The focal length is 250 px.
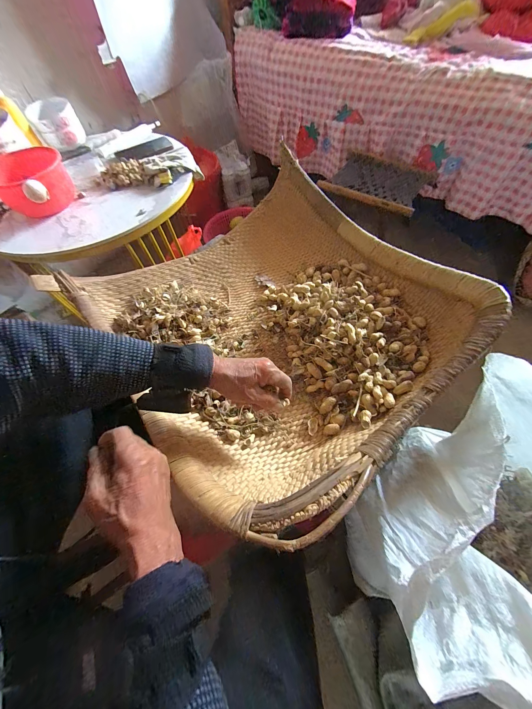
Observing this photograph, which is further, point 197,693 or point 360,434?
point 360,434

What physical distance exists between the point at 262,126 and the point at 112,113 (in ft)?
2.02

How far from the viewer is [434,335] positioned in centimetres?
48.0

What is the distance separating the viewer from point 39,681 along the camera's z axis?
23.4cm

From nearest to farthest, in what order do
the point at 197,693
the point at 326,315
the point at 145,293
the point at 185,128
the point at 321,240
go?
the point at 197,693 → the point at 326,315 → the point at 145,293 → the point at 321,240 → the point at 185,128

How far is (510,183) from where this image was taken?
0.80 metres

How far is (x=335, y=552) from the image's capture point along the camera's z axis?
0.60 meters

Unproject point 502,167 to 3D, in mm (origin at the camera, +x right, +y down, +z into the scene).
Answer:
(727, -574, 777)

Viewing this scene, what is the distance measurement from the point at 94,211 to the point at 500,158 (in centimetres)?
117.5

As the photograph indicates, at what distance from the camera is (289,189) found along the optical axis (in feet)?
2.22

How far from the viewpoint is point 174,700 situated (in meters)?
0.19

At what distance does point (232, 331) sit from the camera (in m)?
0.57

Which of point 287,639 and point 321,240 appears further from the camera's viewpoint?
point 321,240

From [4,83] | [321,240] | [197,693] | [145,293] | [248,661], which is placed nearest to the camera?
[197,693]

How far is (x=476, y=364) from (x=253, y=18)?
59.07 inches

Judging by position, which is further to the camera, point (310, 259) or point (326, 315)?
point (310, 259)

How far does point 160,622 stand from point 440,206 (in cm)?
130.9

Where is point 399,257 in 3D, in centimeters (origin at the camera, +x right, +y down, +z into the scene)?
(28.3, -20.7, 53.9)

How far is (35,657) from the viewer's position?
247 millimetres

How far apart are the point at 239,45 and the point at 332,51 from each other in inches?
15.29

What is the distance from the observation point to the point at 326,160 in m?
1.10

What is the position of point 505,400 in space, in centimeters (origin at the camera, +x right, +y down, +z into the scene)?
(36.4, 7.0, 38.4)

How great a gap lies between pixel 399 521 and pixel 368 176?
1.01 meters
